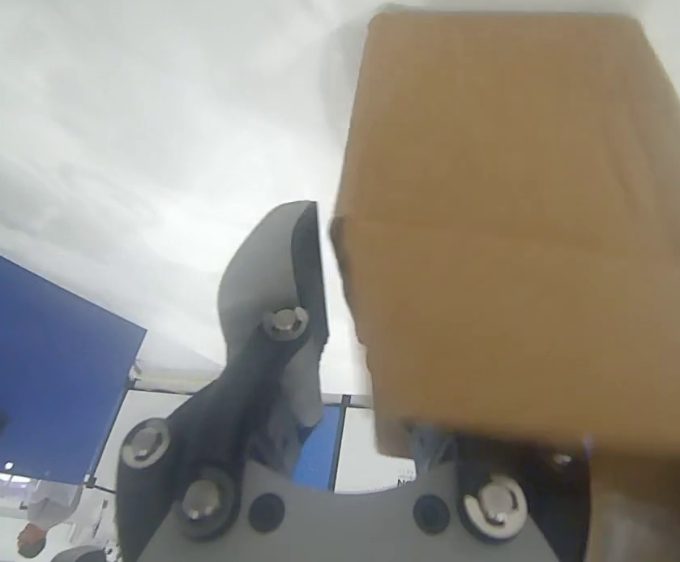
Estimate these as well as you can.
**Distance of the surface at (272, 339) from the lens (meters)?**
I'd say 0.088 m.

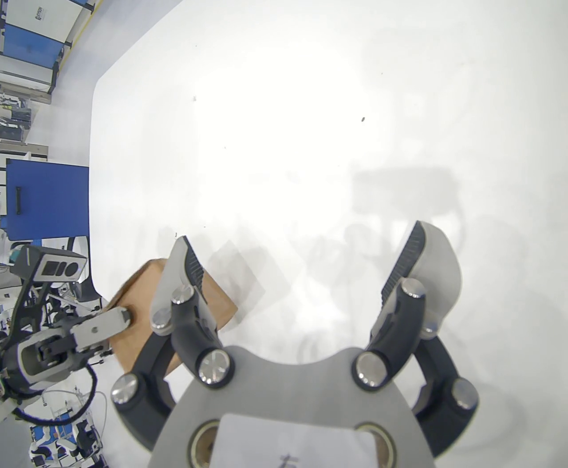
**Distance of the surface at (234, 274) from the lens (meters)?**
I'd say 0.267 m.

